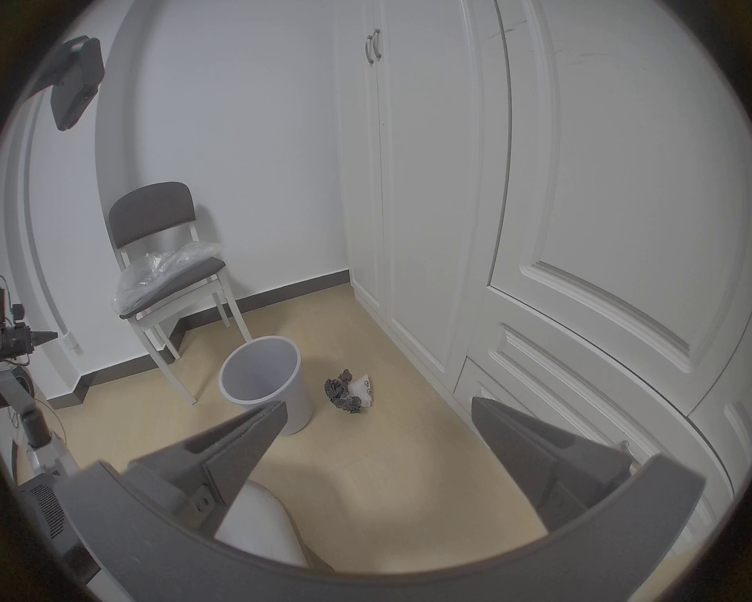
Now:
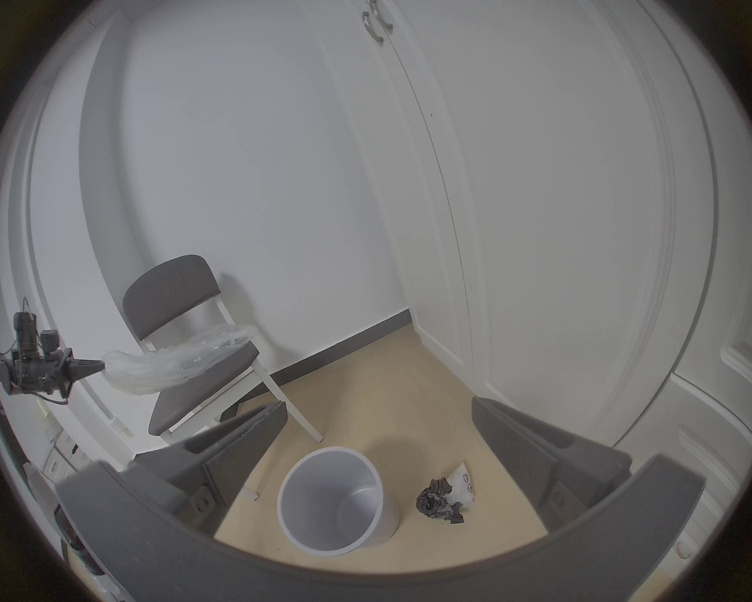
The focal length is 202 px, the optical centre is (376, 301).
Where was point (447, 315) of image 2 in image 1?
[372, 265]
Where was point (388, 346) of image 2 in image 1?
[327, 296]
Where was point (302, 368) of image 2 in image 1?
[251, 303]
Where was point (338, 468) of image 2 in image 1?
[270, 359]
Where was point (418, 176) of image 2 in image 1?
[370, 161]
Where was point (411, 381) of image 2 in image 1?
[339, 321]
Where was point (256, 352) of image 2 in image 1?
[221, 264]
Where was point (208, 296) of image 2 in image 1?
[184, 221]
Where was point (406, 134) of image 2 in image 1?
[369, 131]
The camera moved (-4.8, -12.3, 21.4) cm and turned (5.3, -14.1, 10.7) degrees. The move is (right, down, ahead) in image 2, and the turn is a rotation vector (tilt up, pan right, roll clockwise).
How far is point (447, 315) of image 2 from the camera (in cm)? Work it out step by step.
Match in image 1: (372, 265)
Lens distortion: small
Corrected for the turn = (372, 265) rotated by (-5.3, 14.1, -10.7) degrees = (417, 280)
Disparity in y = 280 - 315 = -35 px
Pixels from centre = 280 - 301 = -21 px
Depth = (focal length × move down - pixels from centre × move ahead) / disparity = (202 × (-12.3) - (-21) × 21.4) / (-35) = (-2484.6 - (-449.4)) / (-35) = -2035.2 / (-35) = 58.1 cm
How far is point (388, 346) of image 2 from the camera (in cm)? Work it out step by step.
Match in image 1: (327, 296)
Lens distortion: small
Corrected for the turn = (327, 296) rotated by (-5.3, 14.1, -10.7) degrees = (379, 319)
Disparity in y = 319 - 346 = -27 px
Pixels from centre = 319 - 301 = 18 px
Depth = (focal length × move down - pixels from centre × move ahead) / disparity = (202 × (-12.3) - 18 × 21.4) / (-27) = (-2484.6 - 385.2) / (-27) = -2869.8 / (-27) = 106.3 cm
